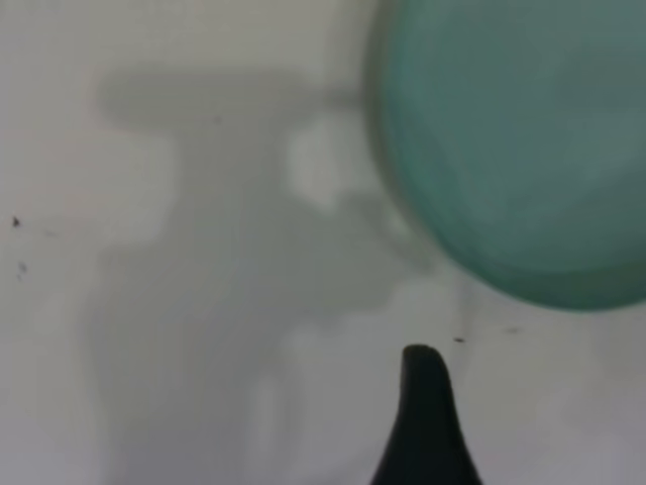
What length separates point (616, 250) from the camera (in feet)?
1.04

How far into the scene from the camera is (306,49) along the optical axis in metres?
0.29

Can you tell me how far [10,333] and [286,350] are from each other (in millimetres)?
128

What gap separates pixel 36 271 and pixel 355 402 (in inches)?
6.54

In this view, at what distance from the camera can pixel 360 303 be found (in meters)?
0.31

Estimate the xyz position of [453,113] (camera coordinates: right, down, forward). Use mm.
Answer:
(59, -65, 298)

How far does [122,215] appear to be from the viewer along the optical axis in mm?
288

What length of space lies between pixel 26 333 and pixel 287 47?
0.589 feet

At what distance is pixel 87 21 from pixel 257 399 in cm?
19.3

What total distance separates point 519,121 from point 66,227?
0.722 ft

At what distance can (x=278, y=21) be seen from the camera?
0.29 m

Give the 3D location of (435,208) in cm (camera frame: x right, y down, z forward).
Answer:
(5.2, -2.0, 30.2)

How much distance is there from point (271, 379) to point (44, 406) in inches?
4.21

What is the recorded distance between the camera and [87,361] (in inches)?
11.65

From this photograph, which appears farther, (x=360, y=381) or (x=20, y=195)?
(x=360, y=381)

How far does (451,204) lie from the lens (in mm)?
304

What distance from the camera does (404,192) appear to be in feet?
0.99

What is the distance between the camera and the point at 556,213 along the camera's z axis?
31.3 cm

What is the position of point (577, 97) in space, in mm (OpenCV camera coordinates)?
(121, -75, 306)

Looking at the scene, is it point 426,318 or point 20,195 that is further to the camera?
point 426,318
